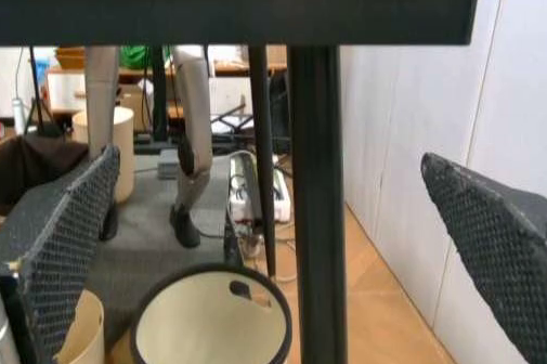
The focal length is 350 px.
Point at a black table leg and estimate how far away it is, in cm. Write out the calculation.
Location: (321, 217)
Opposite edges: (296, 218), (343, 216)
Size in pixels = √((343 - 296)² + (218 - 216)²) = 47 px
Actual size ≈ 4.3 cm
Distance from the camera = focal length × actual size / size in pixels = 350 × 4.3 / 47 = 32.0 cm
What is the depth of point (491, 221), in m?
0.091
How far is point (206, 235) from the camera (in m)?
1.329
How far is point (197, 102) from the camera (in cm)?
102.8
